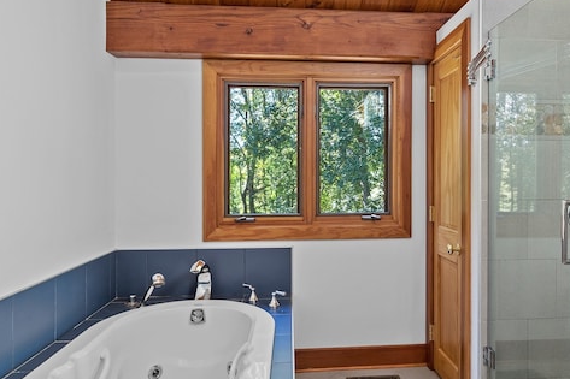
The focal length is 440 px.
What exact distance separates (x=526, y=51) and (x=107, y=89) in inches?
87.3

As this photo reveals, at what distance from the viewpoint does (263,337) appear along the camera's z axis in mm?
1972

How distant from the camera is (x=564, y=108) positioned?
1.72 meters

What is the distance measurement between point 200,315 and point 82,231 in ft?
2.41

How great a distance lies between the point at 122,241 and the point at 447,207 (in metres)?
1.94

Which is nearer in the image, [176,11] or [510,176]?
[510,176]

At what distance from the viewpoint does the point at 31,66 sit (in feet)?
6.15

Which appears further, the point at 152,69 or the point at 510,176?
the point at 152,69

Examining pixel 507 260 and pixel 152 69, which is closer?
pixel 507 260

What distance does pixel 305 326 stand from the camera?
280cm

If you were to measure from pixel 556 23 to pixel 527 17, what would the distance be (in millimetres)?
140

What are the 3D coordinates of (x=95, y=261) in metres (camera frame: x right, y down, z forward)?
(-1.00, 0.39, 2.47)

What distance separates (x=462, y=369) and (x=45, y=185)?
2160 millimetres

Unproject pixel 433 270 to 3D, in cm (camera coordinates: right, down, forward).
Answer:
(93, 51, 271)

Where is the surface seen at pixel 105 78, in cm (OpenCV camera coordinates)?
(-101, -63, 261)

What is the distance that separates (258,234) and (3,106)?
1.50 metres

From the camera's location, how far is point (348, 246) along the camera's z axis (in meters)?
2.79

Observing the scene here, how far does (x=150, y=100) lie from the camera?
276cm

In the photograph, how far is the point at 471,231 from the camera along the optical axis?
211 centimetres

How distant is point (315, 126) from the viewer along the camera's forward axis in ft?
9.20

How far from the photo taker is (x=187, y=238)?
9.13ft
